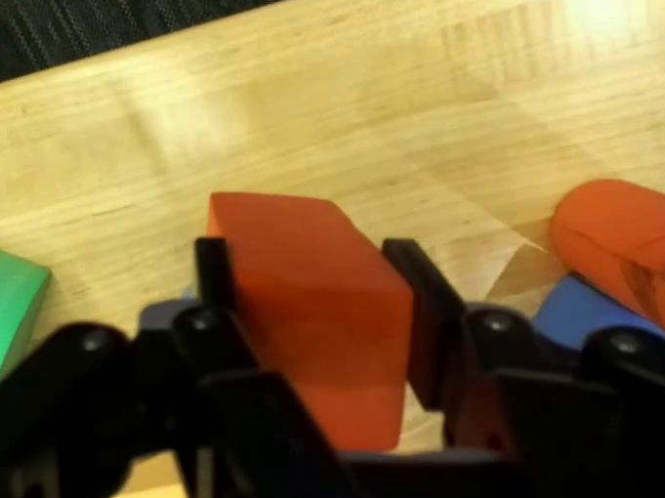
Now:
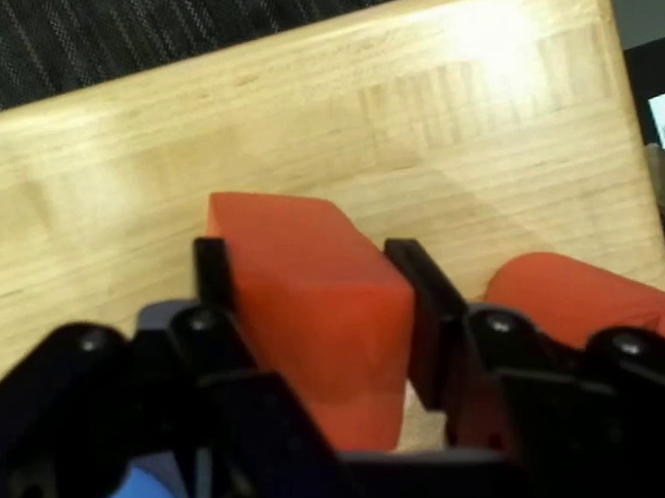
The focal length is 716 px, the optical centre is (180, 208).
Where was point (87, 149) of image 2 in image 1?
[192, 82]
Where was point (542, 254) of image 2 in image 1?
[608, 181]
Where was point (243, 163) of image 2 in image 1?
[332, 95]
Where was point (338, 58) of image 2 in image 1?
out of view
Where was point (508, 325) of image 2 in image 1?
on the gripper
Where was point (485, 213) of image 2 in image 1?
[557, 142]
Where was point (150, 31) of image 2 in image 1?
out of view
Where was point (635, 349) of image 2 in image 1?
on the gripper
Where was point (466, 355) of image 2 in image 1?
on the gripper
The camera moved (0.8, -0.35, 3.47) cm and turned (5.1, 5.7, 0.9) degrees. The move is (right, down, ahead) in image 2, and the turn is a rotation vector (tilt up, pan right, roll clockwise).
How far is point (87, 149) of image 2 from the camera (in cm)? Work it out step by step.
Same point in image 1: (192, 82)
Lens distortion: small
Corrected for the turn = (192, 82) rotated by (-5.1, -5.7, -0.9) degrees = (119, 147)
Parallax in x = 119 − 87 = 32 px
Pixels from centre = 119 − 180 = -61 px
Depth = (focal length × move right − pixels from centre × move ahead) ÷ parallax = (716 × 0.8 − (-61) × 3.47) ÷ 32 = (572.8 − (-211.67)) ÷ 32 = 784.47 ÷ 32 = 24.5 cm
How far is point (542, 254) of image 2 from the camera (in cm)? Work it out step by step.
Same point in image 1: (608, 181)
Lens distortion: small
Corrected for the turn = (608, 181) rotated by (-5.1, -5.7, -0.9) degrees = (517, 239)
Parallax in x = 517 − 542 = -25 px
Pixels from centre = 517 − 180 = 337 px
Depth = (focal length × move right − pixels from centre × move ahead) ÷ parallax = (716 × 0.8 − 337 × 3.47) ÷ (-25) = (572.8 − 1169.39) ÷ (-25) = -596.59 ÷ (-25) = 23.9 cm
